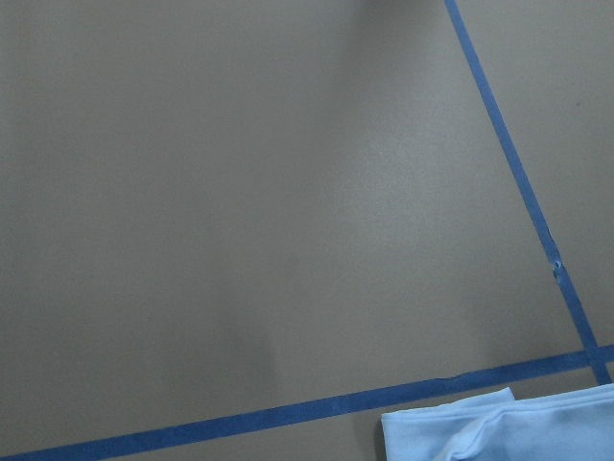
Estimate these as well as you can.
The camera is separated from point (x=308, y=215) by 0.296m.
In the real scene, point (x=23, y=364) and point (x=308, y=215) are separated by 0.186m, point to point.
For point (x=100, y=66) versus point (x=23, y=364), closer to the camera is point (x=23, y=364).
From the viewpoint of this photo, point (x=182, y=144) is 0.309m away.
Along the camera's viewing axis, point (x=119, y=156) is 0.302m out.
